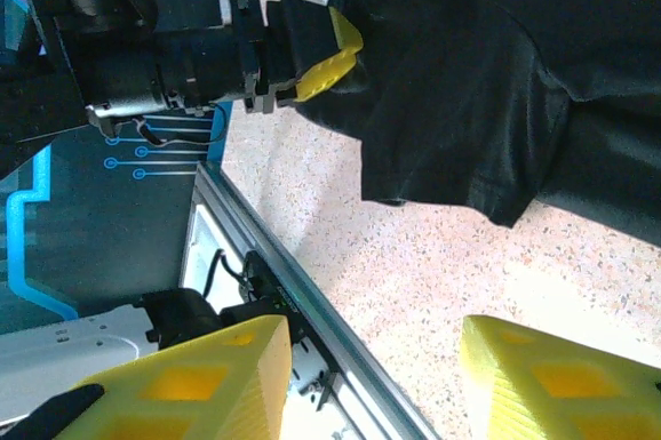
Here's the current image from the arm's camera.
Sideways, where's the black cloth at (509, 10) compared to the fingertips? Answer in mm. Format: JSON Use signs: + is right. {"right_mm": 81}
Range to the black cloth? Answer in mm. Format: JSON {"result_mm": 263}
